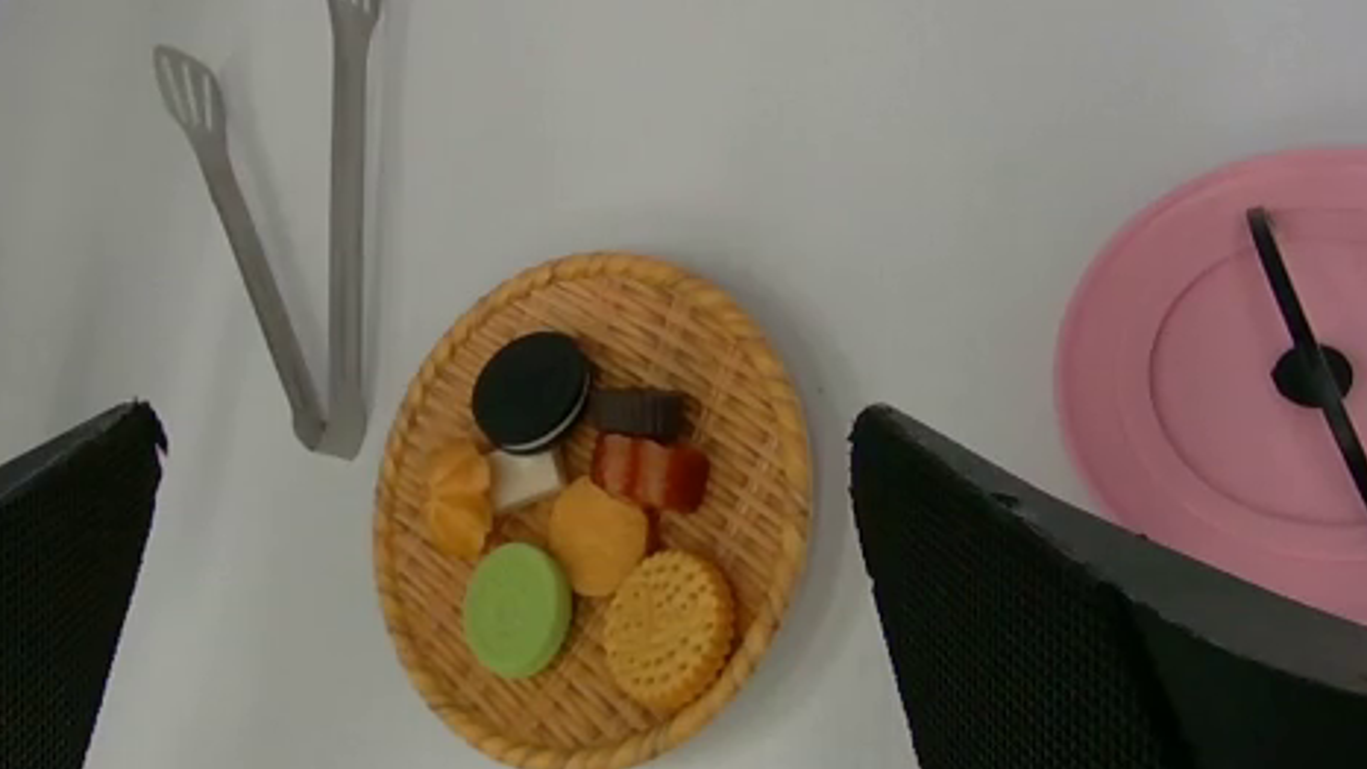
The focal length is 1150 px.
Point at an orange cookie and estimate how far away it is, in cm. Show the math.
Pixel: (456, 468)
Endpoints: (459, 444), (459, 556)
Size in the image = 556 − 444 = 112 px
True size ≈ 4.0 cm
Depth = focal length × true size ÷ size in the image = 1150 × 4.0 ÷ 112 = 41.1 cm
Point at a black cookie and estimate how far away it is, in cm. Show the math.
Pixel: (535, 385)
Endpoints: (489, 435), (576, 348)
Size in the image = √((576 − 489)² + (435 − 348)²) = 123 px
True size ≈ 4.4 cm
Depth = focal length × true size ÷ size in the image = 1150 × 4.4 ÷ 123 = 41.1 cm
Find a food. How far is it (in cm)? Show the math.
Pixel: (673, 609)
Endpoints: (670, 553), (670, 708)
Size in the image = 708 − 553 = 155 px
True size ≈ 4.7 cm
Depth = focal length × true size ÷ size in the image = 1150 × 4.7 ÷ 155 = 34.9 cm
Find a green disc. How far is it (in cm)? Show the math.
Pixel: (514, 614)
Endpoints: (517, 544), (517, 676)
Size in the image = 676 − 544 = 132 px
True size ≈ 4.4 cm
Depth = focal length × true size ÷ size in the image = 1150 × 4.4 ÷ 132 = 38.3 cm
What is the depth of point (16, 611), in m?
0.108
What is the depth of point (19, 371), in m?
0.679
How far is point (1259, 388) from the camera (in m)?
0.294
